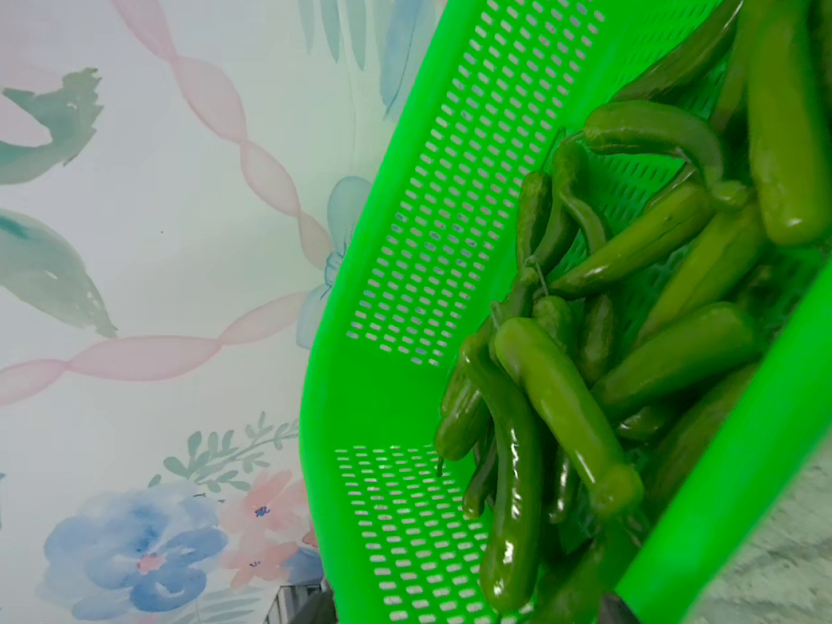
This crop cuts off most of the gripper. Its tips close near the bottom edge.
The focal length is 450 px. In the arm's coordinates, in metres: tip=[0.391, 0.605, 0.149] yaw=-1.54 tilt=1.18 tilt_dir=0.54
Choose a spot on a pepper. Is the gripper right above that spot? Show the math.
Pepper: pixel (538, 366)
Where the gripper would land: (731, 617)
Offset right in the image ~ -0.019 m
Offset up in the image ~ 0.077 m
Image right, in the arm's axes = (cos(yaw), sin(yaw)) = (cos(-1.54), sin(-1.54)) = (0.031, -1.000)
Image up, in the arm's axes = (-sin(yaw), cos(yaw)) = (1.000, 0.031)
Move = offset right * image right + offset up * image up = -0.019 * (0.031, -1.000) + 0.077 * (1.000, 0.031) = (0.076, 0.021) m
Target = tip + move = (0.391, 0.605) + (0.076, 0.021) = (0.467, 0.626) m
Length of the move = sqrt(0.076**2 + 0.021**2) = 0.079 m
Lined up (within 0.02 m)? 0.079 >= 0.02, so no
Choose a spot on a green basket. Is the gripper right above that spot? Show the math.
Green basket: pixel (551, 29)
Where the gripper would land: (731, 617)
Offset right in the image ~ -0.008 m
Offset up in the image ~ 0.293 m
Image right, in the arm's axes = (cos(yaw), sin(yaw)) = (cos(-1.54), sin(-1.54)) = (0.031, -1.000)
Image up, in the arm's axes = (-sin(yaw), cos(yaw)) = (1.000, 0.031)
Move = offset right * image right + offset up * image up = -0.008 * (0.031, -1.000) + 0.293 * (1.000, 0.031) = (0.293, 0.017) m
Target = tip + move = (0.391, 0.605) + (0.293, 0.017) = (0.684, 0.622) m
Length of the move = sqrt(0.293**2 + 0.017**2) = 0.293 m
Lined up (within 0.02 m)? 0.293 >= 0.02, so no
